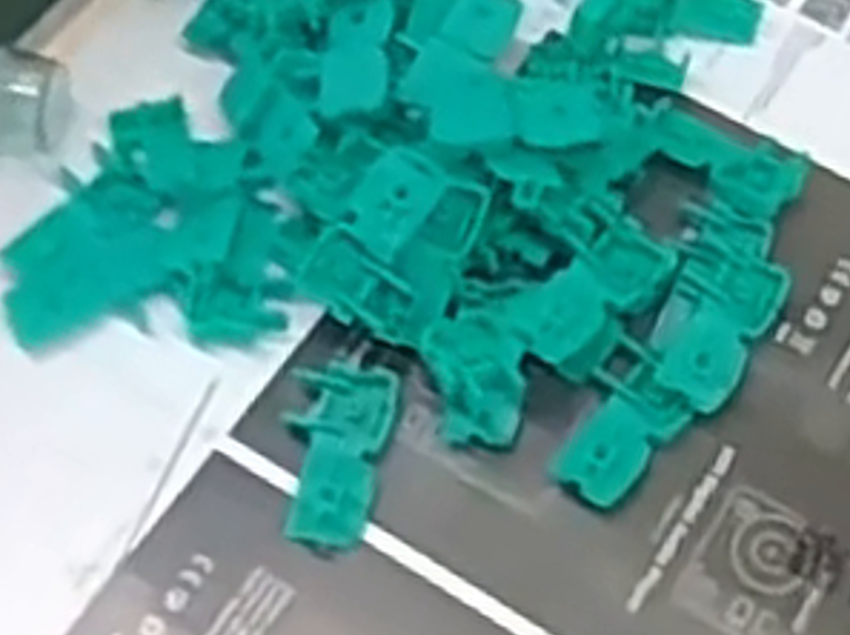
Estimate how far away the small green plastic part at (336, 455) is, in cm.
43.3
